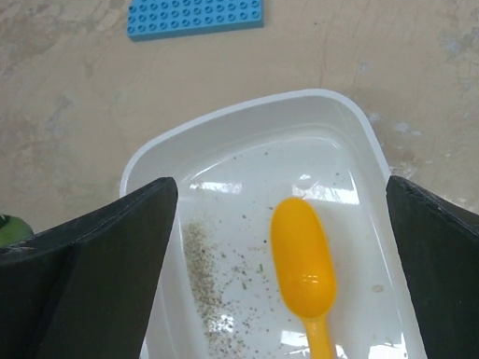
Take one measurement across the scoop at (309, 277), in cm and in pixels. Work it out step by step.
Physical span ≈ 5.6 cm
Opposite edges: (280, 285), (333, 272)
Span in pixels = √((333 - 280)² + (285 - 272)²) = 55 px
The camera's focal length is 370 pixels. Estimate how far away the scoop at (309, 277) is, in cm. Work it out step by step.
Distance = focal length · physical span / span in pixels = 370 · 5.6 / 55 = 37.7 cm
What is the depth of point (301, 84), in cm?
46.9
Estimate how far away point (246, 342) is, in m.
0.41
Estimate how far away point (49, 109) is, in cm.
51.7
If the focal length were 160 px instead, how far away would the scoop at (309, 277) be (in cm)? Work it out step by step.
Distance = focal length · physical span / span in pixels = 160 · 5.6 / 55 = 16.3 cm
